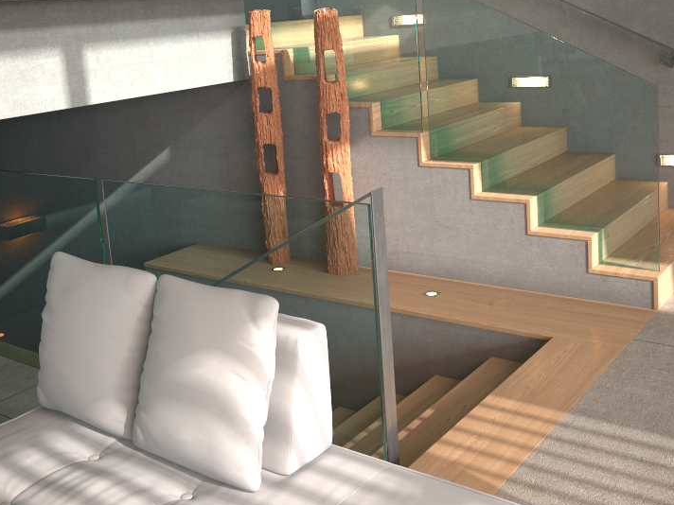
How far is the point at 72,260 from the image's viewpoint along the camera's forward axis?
267 centimetres

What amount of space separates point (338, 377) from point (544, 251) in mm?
2042

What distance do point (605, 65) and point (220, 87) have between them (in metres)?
2.59

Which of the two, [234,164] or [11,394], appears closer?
[11,394]

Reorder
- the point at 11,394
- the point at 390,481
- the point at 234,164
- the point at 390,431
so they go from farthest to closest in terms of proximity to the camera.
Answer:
the point at 234,164 > the point at 11,394 > the point at 390,431 > the point at 390,481

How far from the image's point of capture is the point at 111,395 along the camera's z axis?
2499 millimetres

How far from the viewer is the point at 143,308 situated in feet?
8.12

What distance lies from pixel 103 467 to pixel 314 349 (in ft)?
2.22

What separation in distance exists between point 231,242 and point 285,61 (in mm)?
2481

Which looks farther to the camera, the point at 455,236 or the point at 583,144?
the point at 455,236

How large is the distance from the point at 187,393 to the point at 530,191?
9.45 feet

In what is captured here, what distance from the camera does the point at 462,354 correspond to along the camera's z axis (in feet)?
14.5

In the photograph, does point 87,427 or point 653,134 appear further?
point 653,134

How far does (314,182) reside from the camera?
5.39 metres

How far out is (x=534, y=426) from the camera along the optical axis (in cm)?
330

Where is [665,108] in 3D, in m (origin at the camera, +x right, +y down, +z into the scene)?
(2.08, -0.92, 5.40)

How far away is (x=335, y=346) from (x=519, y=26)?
2344mm

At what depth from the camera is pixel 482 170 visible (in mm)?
4779

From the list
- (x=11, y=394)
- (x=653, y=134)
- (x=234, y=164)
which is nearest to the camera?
(x=11, y=394)

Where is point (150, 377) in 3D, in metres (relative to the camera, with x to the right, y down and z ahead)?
(-0.52, 0.35, 2.38)

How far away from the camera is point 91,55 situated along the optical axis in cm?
439

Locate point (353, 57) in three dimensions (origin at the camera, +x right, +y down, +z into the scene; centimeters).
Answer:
(10, -120, 506)

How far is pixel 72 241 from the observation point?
12.0 feet
